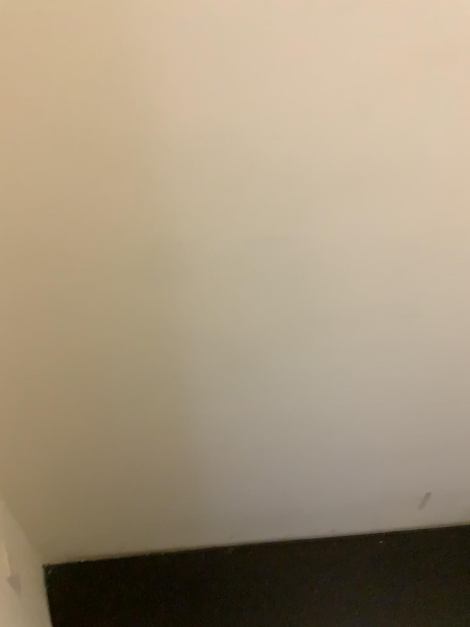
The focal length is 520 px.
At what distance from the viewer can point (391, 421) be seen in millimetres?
1209

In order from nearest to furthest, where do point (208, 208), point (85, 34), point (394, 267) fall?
point (85, 34) < point (208, 208) < point (394, 267)

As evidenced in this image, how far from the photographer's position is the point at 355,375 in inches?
43.2

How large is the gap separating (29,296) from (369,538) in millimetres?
1176

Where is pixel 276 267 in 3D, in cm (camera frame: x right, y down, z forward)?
(8, -7, 91)

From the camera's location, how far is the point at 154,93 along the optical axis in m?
0.71

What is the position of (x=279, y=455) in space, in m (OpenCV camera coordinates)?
(0.11, 0.36, 1.26)

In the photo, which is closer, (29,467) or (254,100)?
(254,100)

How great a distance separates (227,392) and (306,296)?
0.95 feet

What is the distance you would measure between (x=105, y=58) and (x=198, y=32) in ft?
0.42

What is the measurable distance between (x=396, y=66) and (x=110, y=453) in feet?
3.20

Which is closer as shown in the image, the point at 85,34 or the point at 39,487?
the point at 85,34

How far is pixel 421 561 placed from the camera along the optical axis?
144 centimetres

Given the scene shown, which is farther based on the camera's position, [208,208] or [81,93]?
[208,208]

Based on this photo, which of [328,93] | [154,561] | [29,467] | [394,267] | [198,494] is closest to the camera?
[328,93]

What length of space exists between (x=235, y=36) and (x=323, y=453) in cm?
95

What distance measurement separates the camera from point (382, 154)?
0.79 metres

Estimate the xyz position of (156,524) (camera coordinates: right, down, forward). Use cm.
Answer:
(-21, 59, 142)

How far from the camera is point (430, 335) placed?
1040 millimetres

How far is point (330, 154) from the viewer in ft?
2.58

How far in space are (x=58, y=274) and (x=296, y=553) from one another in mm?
1072

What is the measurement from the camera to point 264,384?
1.10 metres

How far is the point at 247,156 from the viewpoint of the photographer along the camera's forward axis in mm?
782
